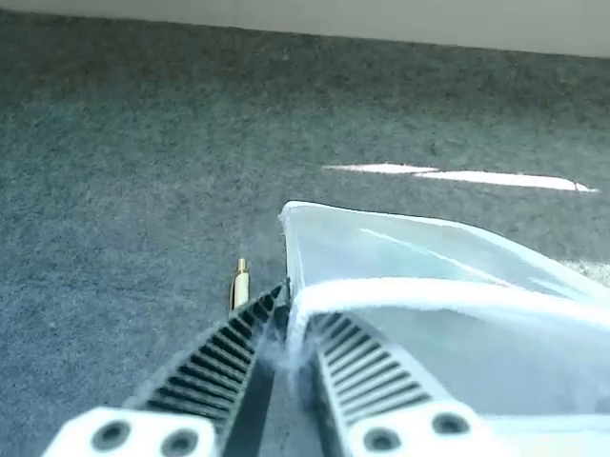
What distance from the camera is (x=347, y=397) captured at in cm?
8.9

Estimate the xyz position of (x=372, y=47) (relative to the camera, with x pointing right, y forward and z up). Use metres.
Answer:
(0.068, 0.433, 0.180)

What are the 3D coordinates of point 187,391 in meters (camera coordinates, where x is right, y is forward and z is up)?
(-0.024, 0.090, -0.034)

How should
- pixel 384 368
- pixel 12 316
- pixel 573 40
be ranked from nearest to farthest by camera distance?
1. pixel 384 368
2. pixel 12 316
3. pixel 573 40

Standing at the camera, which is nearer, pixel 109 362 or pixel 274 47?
pixel 109 362

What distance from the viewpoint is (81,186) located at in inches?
14.06

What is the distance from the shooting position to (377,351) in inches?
3.91

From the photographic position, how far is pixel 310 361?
0.351ft

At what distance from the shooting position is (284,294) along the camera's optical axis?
0.132 metres

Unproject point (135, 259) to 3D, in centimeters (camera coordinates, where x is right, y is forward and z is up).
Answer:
(-13.0, 33.2, -2.5)

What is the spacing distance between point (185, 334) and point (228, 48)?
28.0cm

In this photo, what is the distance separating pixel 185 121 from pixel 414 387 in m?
0.350

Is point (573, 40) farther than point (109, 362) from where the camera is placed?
Yes

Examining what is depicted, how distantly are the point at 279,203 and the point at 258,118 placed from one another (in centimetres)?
8.9

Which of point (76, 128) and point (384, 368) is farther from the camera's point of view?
point (76, 128)

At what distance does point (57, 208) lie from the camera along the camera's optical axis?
0.348m

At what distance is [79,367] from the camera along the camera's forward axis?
0.299 m

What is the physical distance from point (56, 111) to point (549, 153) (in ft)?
1.448

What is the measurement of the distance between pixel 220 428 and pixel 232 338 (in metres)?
0.029

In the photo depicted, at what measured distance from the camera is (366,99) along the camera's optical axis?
1.326 ft

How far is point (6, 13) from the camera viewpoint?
43.7cm

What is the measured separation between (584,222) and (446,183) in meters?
0.115

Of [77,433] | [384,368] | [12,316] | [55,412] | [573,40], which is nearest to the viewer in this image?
[77,433]
